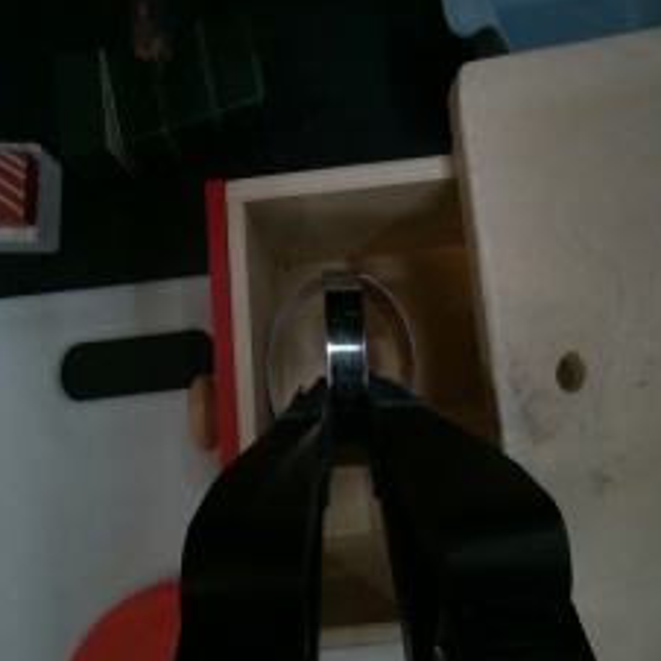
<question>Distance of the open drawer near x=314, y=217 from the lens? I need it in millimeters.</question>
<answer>approx. 153 millimetres</answer>
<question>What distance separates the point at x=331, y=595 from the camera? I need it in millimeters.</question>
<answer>approx. 150 millimetres</answer>
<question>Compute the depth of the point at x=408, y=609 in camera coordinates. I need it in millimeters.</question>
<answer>approx. 104 millimetres</answer>
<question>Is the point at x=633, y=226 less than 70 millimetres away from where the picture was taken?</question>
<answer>no</answer>
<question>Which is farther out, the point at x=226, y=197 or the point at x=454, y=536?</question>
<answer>the point at x=226, y=197</answer>
